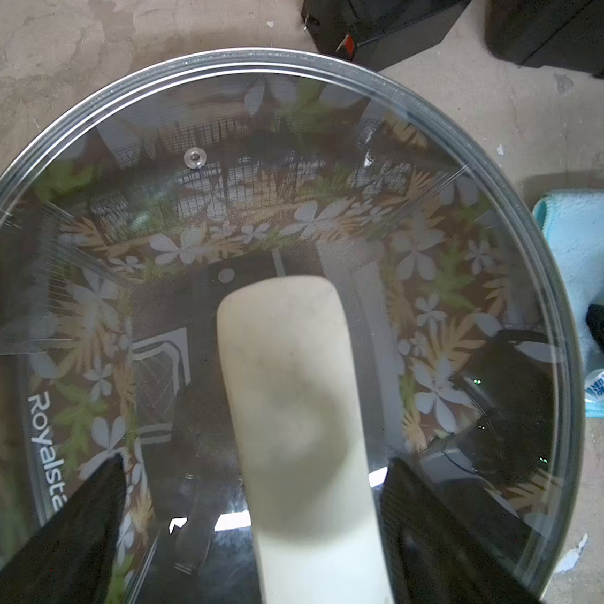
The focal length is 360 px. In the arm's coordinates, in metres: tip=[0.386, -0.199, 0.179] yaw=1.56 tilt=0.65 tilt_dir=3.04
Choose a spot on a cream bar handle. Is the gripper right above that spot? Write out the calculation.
Cream bar handle: pixel (298, 384)
Spot straight below the gripper: (255, 465)
Error right in the image ≈ 0.013 m
Error up in the image ≈ 0.022 m
Image right, in the arm's axes = (cos(yaw), sin(yaw)) = (cos(1.56), sin(1.56)) = (0.011, 1.000)
Image up, in the arm's axes = (-sin(yaw), cos(yaw)) = (-1.000, 0.011)
Move = error right · image right + error up · image up = 0.013 · (0.011, 1.000) + 0.022 · (-1.000, 0.011) = (-0.022, 0.013) m
New position = tip + move = (0.386, -0.199) + (-0.022, 0.013) = (0.364, -0.186) m
Distance to move = √((-0.022)² + 0.013²) = 0.026 m
Lined up (within 0.02 m)? 0.026 ≥ 0.02, so no
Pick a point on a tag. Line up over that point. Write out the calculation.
Tag: pixel (597, 391)
Spot straight below the gripper: (255, 465)
Error right in the image ≈ 0.259 m
Error up in the image ≈ 0.001 m
Image right, in the arm's axes = (cos(yaw), sin(yaw)) = (cos(1.56), sin(1.56)) = (0.011, 1.000)
Image up, in the arm's axes = (-sin(yaw), cos(yaw)) = (-1.000, 0.011)
Move = error right · image right + error up · image up = 0.259 · (0.011, 1.000) + 0.001 · (-1.000, 0.011) = (0.002, 0.259) m
New position = tip + move = (0.386, -0.199) + (0.002, 0.259) = (0.388, 0.060) m
Distance to move = √(0.002² + 0.259²) = 0.259 m
Already lined up (within 0.02 m)? 0.259 ≥ 0.02, so no
